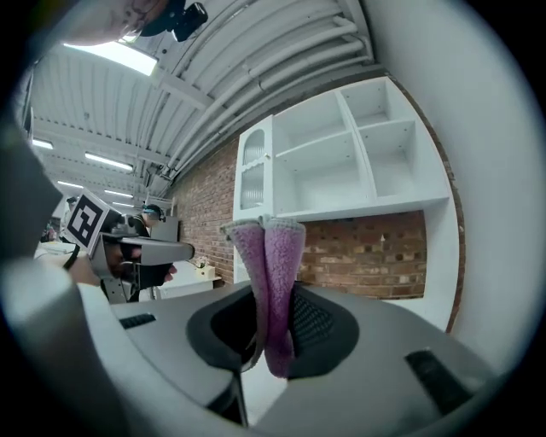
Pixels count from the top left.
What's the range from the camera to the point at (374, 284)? 21.9in.
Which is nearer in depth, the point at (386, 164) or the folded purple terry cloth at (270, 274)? The folded purple terry cloth at (270, 274).
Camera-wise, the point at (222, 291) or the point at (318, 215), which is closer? The point at (222, 291).
